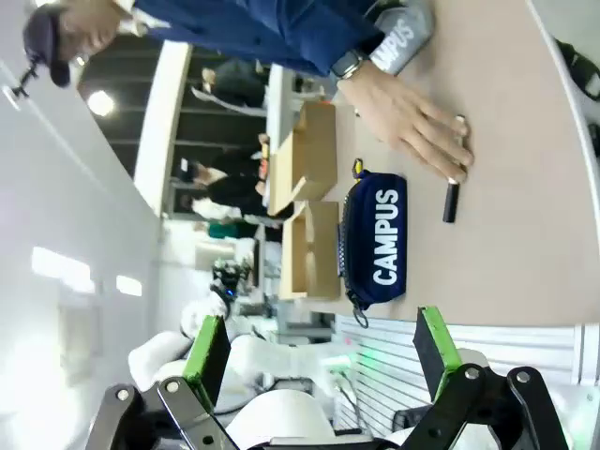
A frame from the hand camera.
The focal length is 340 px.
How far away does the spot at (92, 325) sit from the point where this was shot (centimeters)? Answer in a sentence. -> The distance between the lens and the spot at (92, 325) is 299.0 cm.
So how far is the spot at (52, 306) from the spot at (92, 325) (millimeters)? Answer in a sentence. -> Measured point to point, the spot at (52, 306) and the spot at (92, 325) are 900 mm apart.
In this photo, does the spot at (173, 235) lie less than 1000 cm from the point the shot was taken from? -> yes
